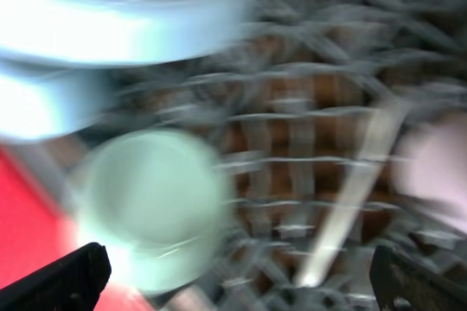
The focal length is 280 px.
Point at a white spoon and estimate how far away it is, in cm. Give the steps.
Position in the image: (353, 190)
Endpoints: (310, 286), (395, 97)
Size in the image = sqrt((395 - 310)**2 + (286 - 97)**2) = 207 px
True size ~ 17.0 cm
Distance from the camera = focal length * true size / size in the image = 280 * 17.0 / 207 = 23.0 cm
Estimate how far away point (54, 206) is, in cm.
33.1
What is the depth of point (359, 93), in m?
0.22
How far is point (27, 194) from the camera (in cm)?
34.2
